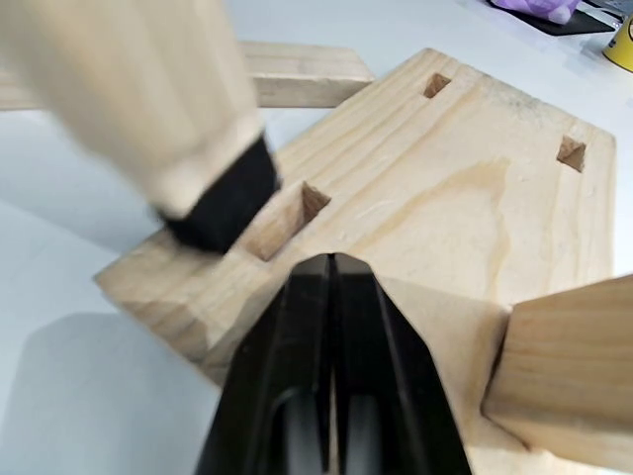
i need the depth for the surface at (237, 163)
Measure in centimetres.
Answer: 8.2cm
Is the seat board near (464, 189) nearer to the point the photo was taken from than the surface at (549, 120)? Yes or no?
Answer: yes
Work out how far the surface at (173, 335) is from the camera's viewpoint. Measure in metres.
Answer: 0.082m
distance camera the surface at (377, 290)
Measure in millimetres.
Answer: 75mm
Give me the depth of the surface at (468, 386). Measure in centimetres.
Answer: 8.8cm
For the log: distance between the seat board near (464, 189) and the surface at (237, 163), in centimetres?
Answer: 9.5cm
